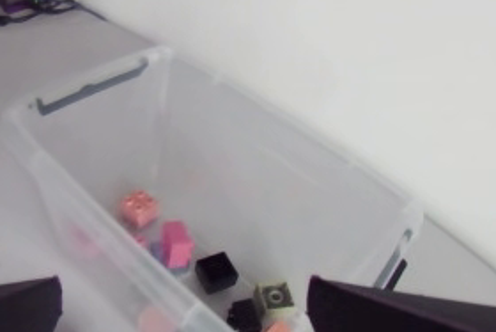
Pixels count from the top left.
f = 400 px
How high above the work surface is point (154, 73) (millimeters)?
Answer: 159 millimeters
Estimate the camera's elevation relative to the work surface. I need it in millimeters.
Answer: 354 millimeters
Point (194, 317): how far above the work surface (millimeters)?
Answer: 173 millimeters
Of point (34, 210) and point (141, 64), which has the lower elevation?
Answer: point (34, 210)
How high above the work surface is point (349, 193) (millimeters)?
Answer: 151 millimeters
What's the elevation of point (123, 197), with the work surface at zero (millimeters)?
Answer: 22 millimeters
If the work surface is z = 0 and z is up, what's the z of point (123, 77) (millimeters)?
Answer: 161 millimeters
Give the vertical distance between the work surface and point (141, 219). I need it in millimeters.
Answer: 18 millimeters
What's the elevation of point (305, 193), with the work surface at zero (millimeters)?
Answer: 126 millimeters
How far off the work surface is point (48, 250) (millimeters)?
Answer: 0 millimeters
